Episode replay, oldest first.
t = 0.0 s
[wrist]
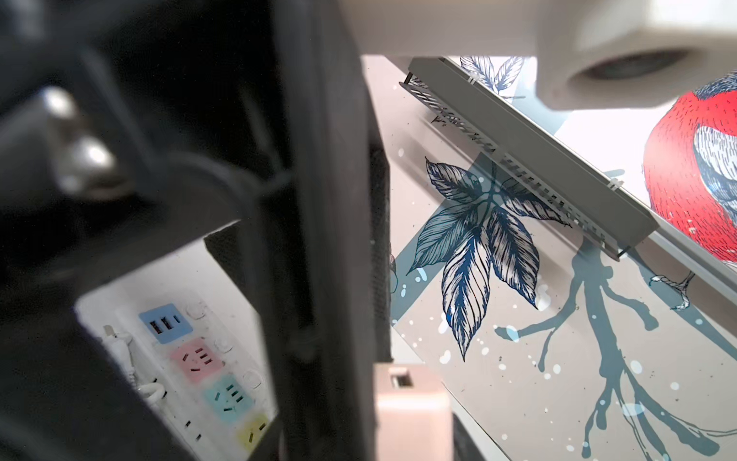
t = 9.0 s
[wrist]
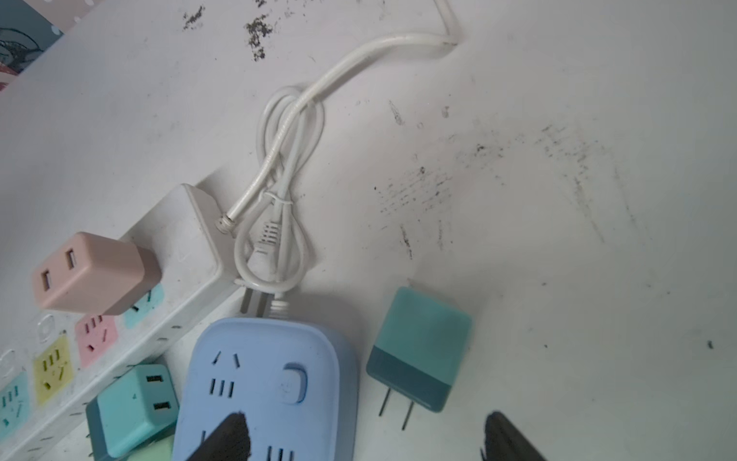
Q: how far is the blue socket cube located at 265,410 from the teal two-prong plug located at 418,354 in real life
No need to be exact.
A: approximately 8 cm
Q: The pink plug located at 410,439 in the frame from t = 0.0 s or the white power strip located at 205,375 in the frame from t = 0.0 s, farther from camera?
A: the white power strip
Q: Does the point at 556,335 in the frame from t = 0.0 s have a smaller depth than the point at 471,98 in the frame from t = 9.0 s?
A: no
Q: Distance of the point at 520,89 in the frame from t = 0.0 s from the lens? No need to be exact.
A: approximately 61 cm
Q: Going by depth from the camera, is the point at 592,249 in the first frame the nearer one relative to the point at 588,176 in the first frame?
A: no
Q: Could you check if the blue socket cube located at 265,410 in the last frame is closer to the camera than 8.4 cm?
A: no
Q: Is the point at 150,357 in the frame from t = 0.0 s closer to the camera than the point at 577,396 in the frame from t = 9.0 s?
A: no
